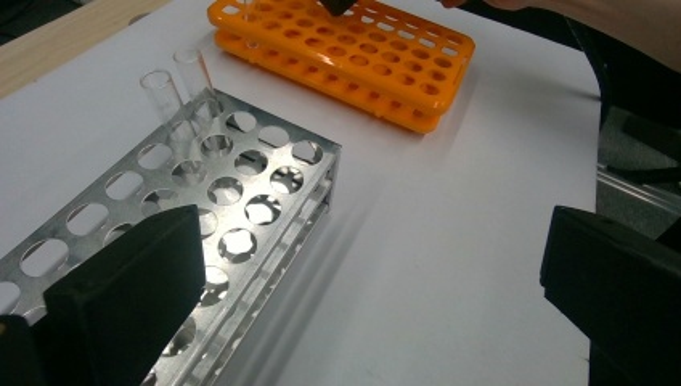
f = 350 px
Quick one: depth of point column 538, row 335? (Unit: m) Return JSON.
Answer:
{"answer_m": 0.24}
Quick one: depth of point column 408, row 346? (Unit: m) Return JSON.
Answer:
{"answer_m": 0.23}
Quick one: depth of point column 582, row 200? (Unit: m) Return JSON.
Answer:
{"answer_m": 0.32}
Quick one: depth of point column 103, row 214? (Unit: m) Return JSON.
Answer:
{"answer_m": 0.18}
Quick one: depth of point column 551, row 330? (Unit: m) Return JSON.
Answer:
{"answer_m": 0.24}
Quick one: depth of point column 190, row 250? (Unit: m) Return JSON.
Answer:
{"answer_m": 0.08}
